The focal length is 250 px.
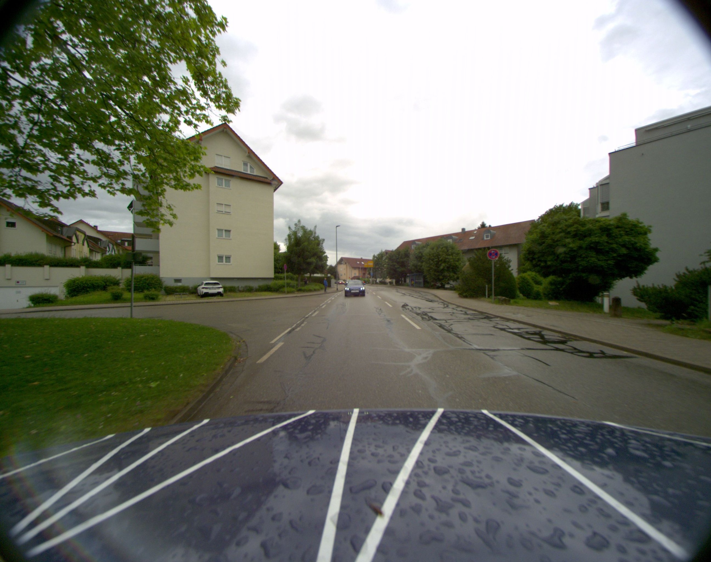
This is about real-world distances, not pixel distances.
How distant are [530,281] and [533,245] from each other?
52.1ft

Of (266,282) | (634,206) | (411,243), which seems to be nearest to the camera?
(634,206)

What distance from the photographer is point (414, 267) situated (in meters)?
42.5

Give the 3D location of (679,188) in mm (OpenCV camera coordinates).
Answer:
(21142, -6254, 16384)

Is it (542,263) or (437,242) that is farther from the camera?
(437,242)

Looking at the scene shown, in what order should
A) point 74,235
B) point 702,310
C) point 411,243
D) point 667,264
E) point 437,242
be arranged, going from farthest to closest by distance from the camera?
point 411,243 → point 74,235 → point 437,242 → point 667,264 → point 702,310

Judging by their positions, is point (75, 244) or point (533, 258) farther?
point (75, 244)

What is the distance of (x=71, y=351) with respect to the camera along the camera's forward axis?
4.56 meters

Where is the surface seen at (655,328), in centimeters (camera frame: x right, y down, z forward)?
(853, 128, 713)

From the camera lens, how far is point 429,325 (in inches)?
324

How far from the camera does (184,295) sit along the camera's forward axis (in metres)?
23.5

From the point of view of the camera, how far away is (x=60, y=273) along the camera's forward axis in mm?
23958

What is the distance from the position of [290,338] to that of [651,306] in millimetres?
10721

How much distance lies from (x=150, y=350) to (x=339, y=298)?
16.0 metres

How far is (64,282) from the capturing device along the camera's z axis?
24111 millimetres

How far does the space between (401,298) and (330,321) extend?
10.3 metres

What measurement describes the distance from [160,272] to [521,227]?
2213 inches

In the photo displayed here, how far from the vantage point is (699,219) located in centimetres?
1580

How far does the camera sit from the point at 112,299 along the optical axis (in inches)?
695

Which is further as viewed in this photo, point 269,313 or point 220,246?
point 220,246

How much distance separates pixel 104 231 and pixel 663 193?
109155 mm

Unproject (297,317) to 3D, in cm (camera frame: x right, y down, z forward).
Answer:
(-263, 150, 1103)

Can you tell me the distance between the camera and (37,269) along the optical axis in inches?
912
